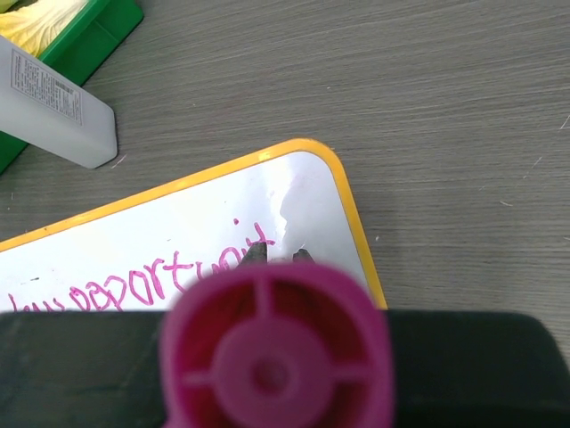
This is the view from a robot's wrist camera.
Q1. Please identify which of the spot at (354, 52) and the spot at (173, 42) is nearest the camera.
A1. the spot at (354, 52)

Q2. What's the camera depth reading for the spot at (382, 176)? (Unit: cm) No need to be exact.
A2. 29 cm

Q3. Need the closer of the spot at (241, 168) and the spot at (280, 62) to the camera.
A3. the spot at (241, 168)

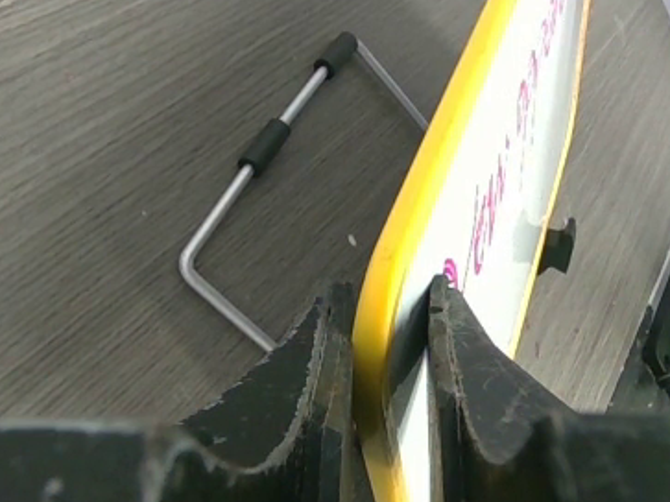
Q4. Please identify which of the spot at (360, 322) and the spot at (255, 419) is nearest the camera.
A4. the spot at (255, 419)

Q5. What's the camera depth reading for the spot at (630, 344)? (Unit: cm) No need to be exact.
A5. 46 cm

Q6. Need the closer of the spot at (224, 292) and the spot at (613, 358) to the camera.
A6. the spot at (224, 292)

